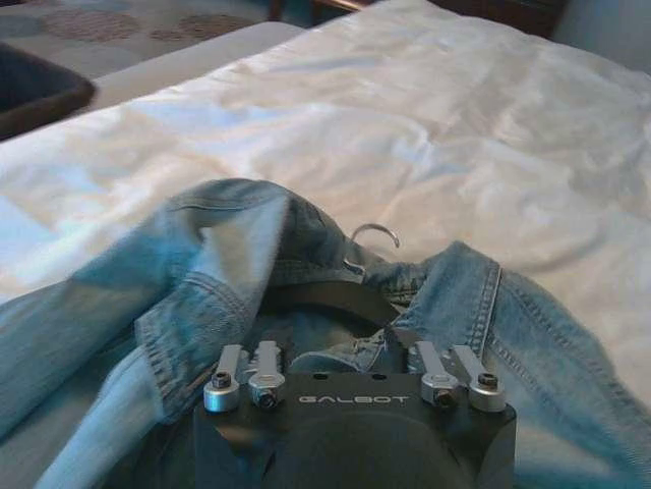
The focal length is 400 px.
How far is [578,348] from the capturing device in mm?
359

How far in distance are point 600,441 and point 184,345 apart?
0.334 meters

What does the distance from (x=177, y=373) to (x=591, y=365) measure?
1.141ft

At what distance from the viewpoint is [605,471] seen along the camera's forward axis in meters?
0.307

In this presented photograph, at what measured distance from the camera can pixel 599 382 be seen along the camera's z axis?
0.342 metres

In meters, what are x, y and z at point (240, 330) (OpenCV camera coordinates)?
(-0.061, 0.064, 0.306)

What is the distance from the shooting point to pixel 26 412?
30.1 centimetres

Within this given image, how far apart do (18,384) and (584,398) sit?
451 millimetres

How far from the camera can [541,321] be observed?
0.375m

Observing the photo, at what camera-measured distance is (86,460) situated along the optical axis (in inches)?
9.69

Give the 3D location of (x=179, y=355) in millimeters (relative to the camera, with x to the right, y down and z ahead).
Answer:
(-99, 76, 282)

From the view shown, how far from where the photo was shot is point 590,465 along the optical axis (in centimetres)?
30.9

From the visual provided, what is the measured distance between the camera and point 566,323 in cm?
36.9

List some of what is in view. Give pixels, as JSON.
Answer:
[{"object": "hanger", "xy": [382, 226]}]
